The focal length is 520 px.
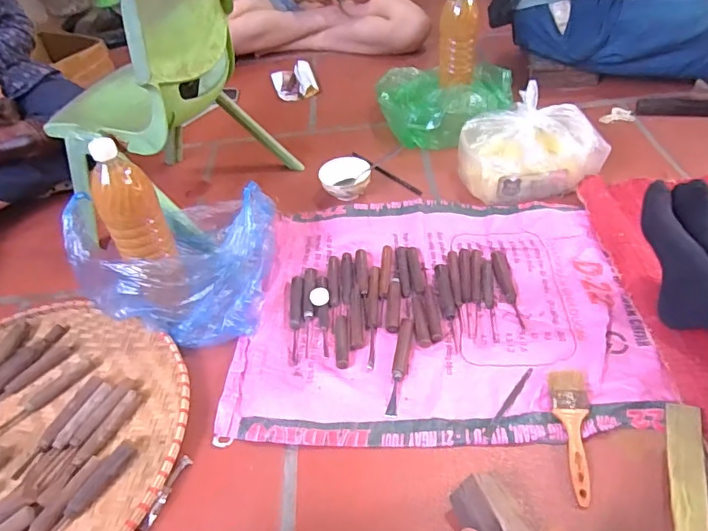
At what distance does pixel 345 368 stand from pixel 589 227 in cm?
52.5

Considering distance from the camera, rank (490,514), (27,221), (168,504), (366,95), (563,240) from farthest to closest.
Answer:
(366,95) > (27,221) > (563,240) > (168,504) > (490,514)

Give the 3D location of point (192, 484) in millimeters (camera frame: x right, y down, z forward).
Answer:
(-213, 288, 680)

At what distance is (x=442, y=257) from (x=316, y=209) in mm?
294

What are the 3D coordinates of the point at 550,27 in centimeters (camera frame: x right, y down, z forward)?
(48.0, -58.3, 126.3)

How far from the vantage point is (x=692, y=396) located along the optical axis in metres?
0.706

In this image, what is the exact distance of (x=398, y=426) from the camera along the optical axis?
708mm

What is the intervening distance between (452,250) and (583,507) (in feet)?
1.524

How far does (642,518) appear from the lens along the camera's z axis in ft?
1.994

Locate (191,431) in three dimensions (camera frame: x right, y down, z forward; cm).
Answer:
(-22.4, 22.9, 71.3)

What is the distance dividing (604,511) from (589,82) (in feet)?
3.617

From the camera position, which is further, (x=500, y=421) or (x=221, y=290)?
(x=221, y=290)

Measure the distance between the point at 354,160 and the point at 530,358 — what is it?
55.5 centimetres

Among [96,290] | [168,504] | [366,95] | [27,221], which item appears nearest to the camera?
[168,504]

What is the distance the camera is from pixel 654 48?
1201mm

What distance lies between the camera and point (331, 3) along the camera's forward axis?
5.324 feet

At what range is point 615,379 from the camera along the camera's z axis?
725 mm

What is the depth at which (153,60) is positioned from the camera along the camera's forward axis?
2.482 feet

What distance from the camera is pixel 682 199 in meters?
0.740

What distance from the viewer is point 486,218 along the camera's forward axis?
990 millimetres

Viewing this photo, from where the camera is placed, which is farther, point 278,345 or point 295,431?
point 278,345

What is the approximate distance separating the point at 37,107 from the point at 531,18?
1.171 meters

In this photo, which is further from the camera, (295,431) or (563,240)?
(563,240)
